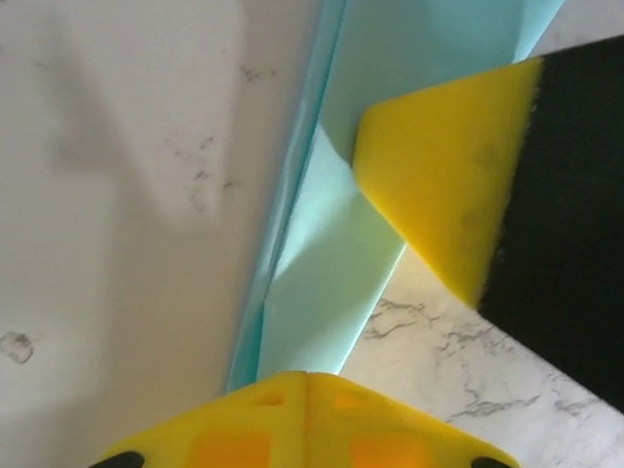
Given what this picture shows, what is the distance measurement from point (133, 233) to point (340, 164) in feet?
0.135

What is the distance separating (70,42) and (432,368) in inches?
3.99

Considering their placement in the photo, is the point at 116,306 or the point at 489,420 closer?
the point at 116,306

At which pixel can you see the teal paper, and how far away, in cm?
[435,20], 10.6 cm

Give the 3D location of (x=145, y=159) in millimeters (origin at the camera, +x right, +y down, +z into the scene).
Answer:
(-26, -12, 80)

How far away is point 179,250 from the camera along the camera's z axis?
0.279ft

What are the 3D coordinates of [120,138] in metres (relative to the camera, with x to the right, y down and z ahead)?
(-0.029, -0.014, 0.077)

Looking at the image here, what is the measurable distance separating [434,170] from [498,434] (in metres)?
0.098

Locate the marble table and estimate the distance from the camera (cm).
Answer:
(55,191), 7.3 cm

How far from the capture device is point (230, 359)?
93 mm

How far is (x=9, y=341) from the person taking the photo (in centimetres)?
7.3

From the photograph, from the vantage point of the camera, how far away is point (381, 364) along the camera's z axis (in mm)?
114

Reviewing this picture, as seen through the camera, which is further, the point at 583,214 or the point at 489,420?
the point at 489,420

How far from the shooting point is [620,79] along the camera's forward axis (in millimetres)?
60

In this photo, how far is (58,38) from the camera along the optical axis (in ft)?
0.233

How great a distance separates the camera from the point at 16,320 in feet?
0.239

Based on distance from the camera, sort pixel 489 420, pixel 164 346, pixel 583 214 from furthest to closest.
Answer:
pixel 489 420, pixel 164 346, pixel 583 214

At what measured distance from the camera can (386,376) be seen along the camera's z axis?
0.116 m

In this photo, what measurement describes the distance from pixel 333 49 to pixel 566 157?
0.049 m
